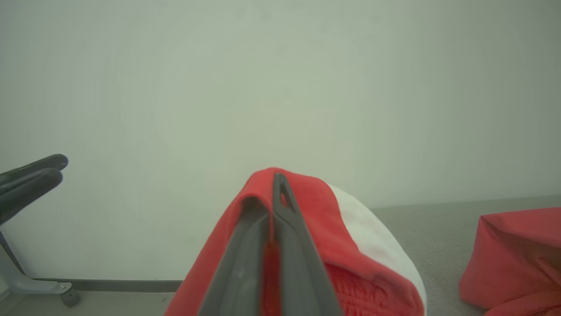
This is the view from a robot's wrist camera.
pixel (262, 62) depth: 19 inches
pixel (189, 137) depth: 22 inches
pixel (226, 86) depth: 20 inches
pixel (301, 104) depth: 20 inches
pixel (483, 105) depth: 19 inches
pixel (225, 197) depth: 24 inches
